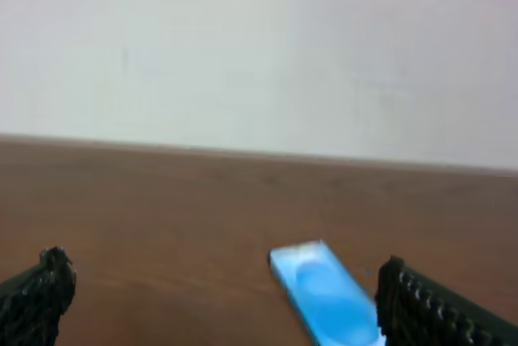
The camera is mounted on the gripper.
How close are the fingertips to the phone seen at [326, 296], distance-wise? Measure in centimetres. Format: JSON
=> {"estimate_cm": 26}
